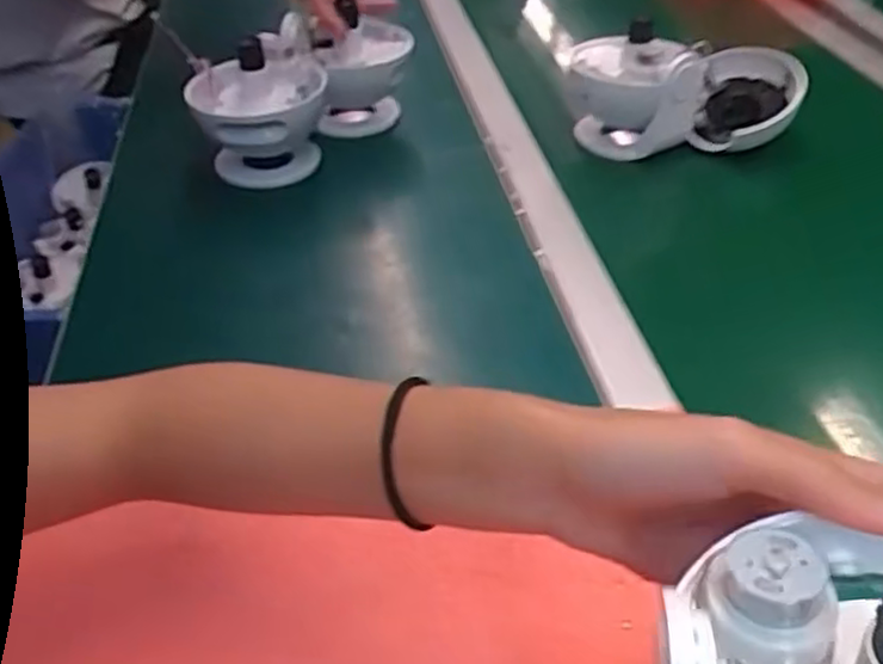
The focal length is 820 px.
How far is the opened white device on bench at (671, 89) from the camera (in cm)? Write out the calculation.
Endpoints: (566, 94), (808, 74)
True size ≈ 23.0 cm
Size in pixels = √((808 - 566)² + (94 - 74)²) = 243 px
Distance from the camera = focal length · true size / size in pixels = 820 · 23.0 / 243 = 77.6 cm
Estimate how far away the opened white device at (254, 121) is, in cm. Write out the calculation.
Endpoints: (252, 35), (252, 189)
True size ≈ 13.8 cm
Size in pixels = 189 - 35 = 154 px
Distance from the camera = focal length · true size / size in pixels = 820 · 13.8 / 154 = 73.5 cm
